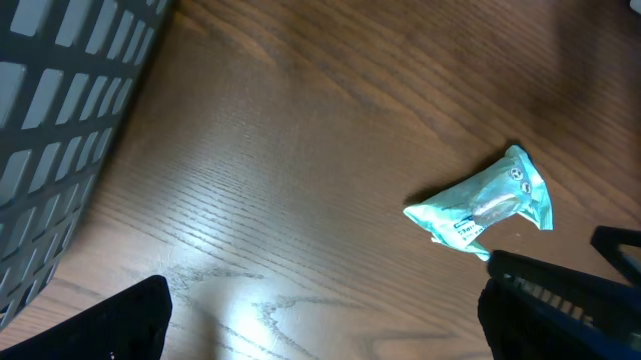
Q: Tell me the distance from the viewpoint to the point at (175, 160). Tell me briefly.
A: 27.9 cm.
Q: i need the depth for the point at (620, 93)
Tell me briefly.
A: 32.0 cm, roughly.
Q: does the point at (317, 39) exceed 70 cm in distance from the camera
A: no
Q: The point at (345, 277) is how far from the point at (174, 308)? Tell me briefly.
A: That's roughly 16.5 cm.
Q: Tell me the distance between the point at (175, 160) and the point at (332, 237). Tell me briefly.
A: About 15.7 cm.
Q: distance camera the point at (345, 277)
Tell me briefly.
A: About 32.2 cm.
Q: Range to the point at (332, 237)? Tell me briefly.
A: I'd say 31.2 cm.
